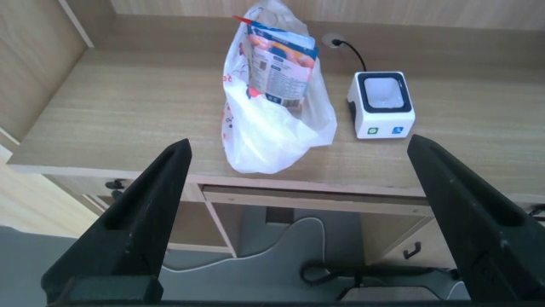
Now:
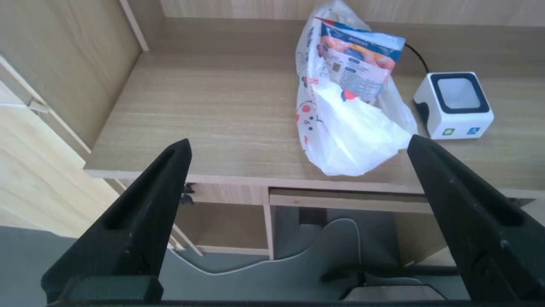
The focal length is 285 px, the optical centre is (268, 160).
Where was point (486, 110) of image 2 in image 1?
[408, 110]
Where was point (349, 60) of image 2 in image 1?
[274, 58]
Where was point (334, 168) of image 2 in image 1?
[246, 165]
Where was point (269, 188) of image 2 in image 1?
[201, 185]
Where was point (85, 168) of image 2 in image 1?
[9, 163]
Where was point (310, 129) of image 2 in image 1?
[230, 126]
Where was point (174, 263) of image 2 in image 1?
hidden
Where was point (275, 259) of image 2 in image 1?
[239, 257]
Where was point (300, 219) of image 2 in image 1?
[266, 218]
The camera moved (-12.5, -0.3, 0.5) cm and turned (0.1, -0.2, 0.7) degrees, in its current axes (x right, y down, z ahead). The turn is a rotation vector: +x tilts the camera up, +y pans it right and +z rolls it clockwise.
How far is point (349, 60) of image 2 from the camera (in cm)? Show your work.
In image 1: (274, 58)
Lens distortion: small
With the camera's turn undone = (274, 58) rotated by (-0.1, 0.2, -0.7) degrees = (274, 58)
Disparity in x = 274 - 349 = -75 px
Pixels from centre = 274 - 268 = 6 px
Depth = (focal length * move right - pixels from centre * move ahead) / disparity = (285 * (-12.5) - 6 * 0.5) / (-75) = (-3562.5 - 3) / (-75) = -3565.5 / (-75) = 47.5 cm
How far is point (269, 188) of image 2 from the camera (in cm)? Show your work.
In image 1: (201, 185)
Lens distortion: small
With the camera's turn undone = (201, 185) rotated by (-0.1, 0.2, -0.7) degrees = (202, 186)
Disparity in x = 202 - 269 = -67 px
Pixels from centre = 202 - 268 = -66 px
Depth = (focal length * move right - pixels from centre * move ahead) / disparity = (285 * (-12.5) - (-66) * 0.5) / (-67) = (-3562.5 - (-33)) / (-67) = -3529.5 / (-67) = 52.7 cm
